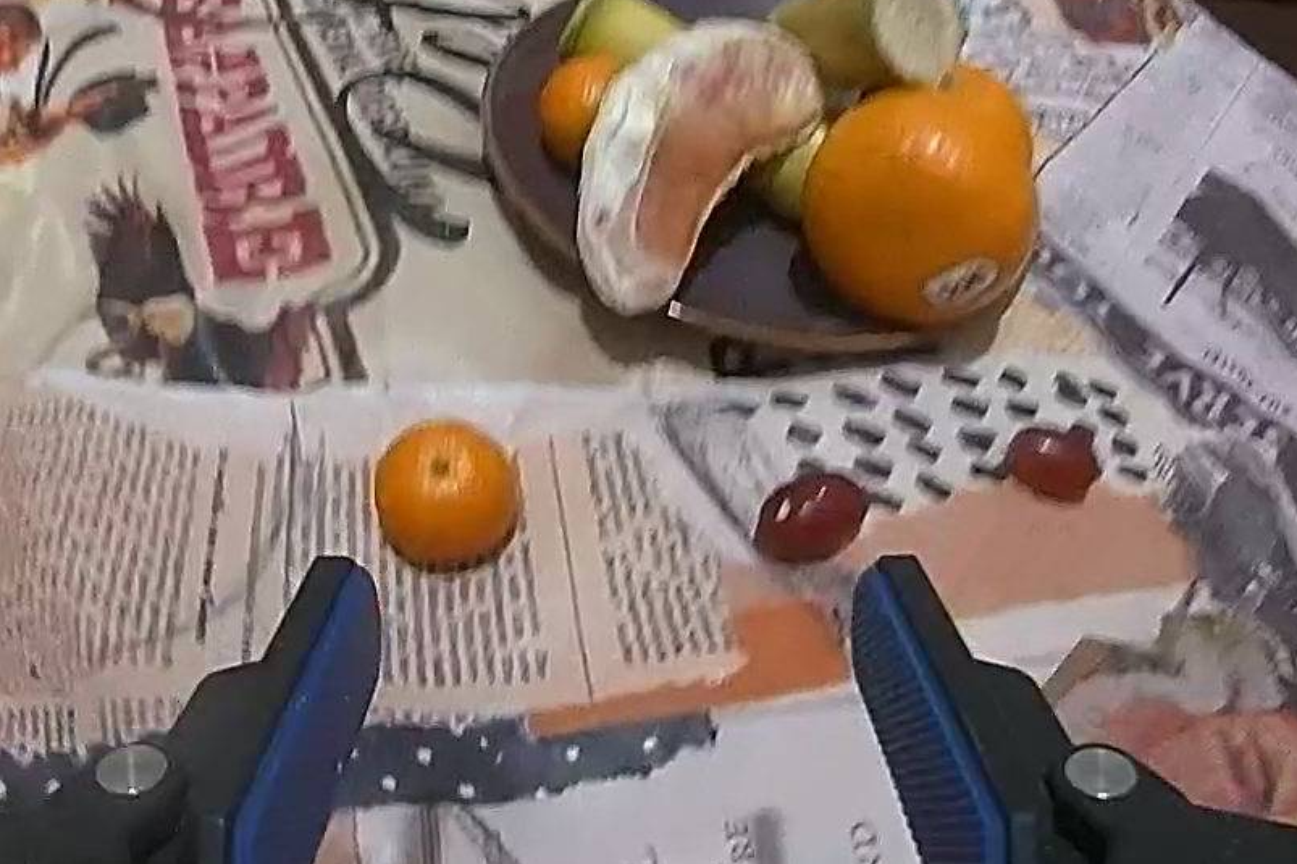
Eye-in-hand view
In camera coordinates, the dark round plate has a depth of 298 millimeters.
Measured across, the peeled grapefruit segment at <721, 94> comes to 44 millimeters.
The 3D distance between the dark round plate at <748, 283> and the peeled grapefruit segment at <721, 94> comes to 57 millimeters.
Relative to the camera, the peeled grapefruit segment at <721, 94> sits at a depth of 286 millimeters.
